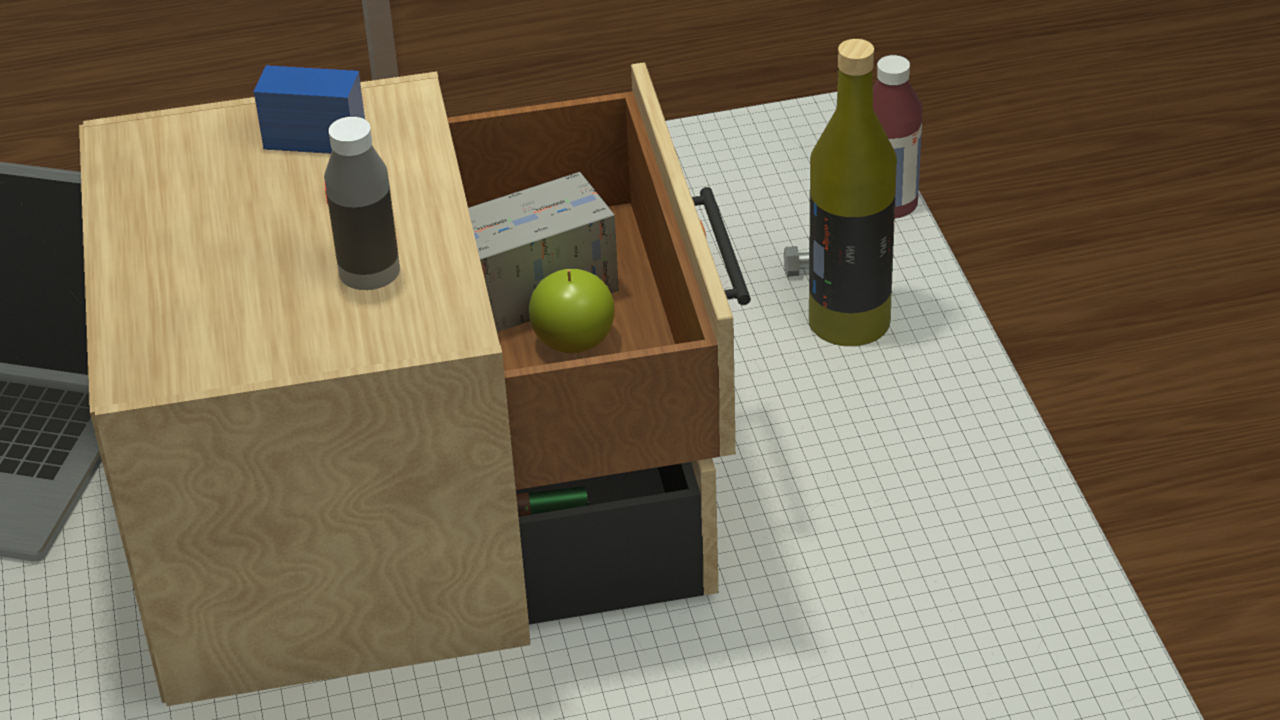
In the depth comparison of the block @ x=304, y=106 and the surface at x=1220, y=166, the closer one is the block @ x=304, y=106.
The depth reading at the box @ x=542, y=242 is 2.0 m.
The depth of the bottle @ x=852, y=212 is 2.2 m.
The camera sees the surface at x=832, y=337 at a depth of 2.3 m.
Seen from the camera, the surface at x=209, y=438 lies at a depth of 1.8 m.
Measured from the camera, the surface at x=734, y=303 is 2.3 m away.
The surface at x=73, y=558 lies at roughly 2.1 m from the camera.
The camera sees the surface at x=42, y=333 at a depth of 2.2 m.
